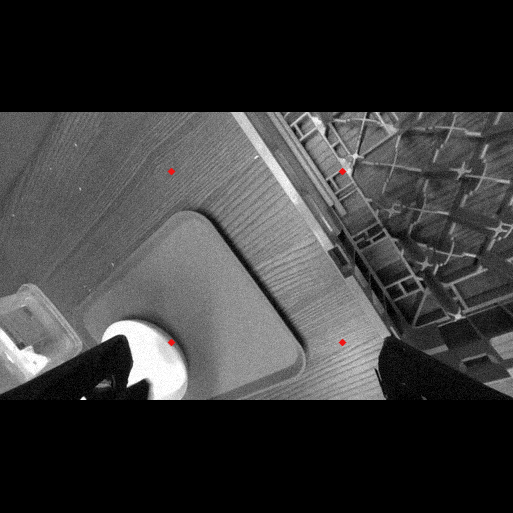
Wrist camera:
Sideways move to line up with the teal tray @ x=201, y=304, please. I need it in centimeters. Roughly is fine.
left: 9
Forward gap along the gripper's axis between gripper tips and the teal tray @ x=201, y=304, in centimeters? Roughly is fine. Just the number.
28
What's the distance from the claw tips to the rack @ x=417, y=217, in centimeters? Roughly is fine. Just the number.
26
